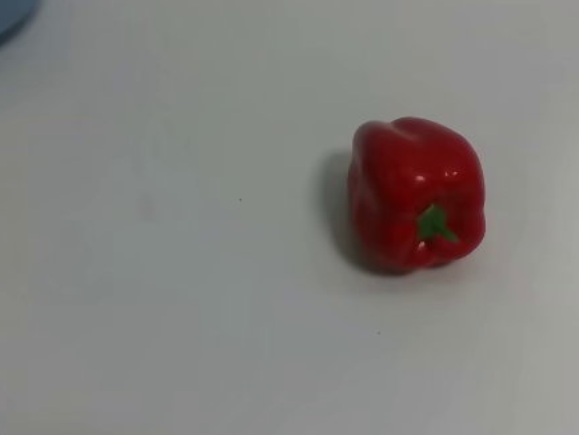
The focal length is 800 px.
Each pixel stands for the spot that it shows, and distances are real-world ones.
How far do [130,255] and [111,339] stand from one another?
2.14 inches

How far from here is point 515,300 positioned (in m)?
0.447

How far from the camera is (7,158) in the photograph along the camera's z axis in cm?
50.8

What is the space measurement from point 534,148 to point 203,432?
0.276 m

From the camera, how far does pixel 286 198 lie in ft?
1.608

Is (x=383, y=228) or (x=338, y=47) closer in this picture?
(x=383, y=228)

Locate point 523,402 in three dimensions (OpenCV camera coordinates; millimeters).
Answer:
(118, 93, 410)

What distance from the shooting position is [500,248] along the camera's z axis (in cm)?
46.8

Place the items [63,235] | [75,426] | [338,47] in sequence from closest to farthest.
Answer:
[75,426] < [63,235] < [338,47]

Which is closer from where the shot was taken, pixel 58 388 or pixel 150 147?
pixel 58 388

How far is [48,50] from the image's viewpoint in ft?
1.876

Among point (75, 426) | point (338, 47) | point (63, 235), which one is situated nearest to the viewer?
point (75, 426)

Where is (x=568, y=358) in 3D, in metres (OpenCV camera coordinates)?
(0.146, 0.073, 0.425)

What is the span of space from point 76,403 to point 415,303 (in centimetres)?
18.6

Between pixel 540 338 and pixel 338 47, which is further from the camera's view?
pixel 338 47

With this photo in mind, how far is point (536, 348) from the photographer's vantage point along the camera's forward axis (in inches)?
16.87

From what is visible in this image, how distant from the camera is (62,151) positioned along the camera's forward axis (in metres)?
0.512

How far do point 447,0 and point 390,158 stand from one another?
0.763 feet

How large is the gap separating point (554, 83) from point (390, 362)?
24.9cm

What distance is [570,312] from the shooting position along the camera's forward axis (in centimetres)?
44.2

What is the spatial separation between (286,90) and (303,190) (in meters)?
0.090

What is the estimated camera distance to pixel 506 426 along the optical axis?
0.402 m

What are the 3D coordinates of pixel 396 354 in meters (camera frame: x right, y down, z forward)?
(0.057, 0.072, 0.426)
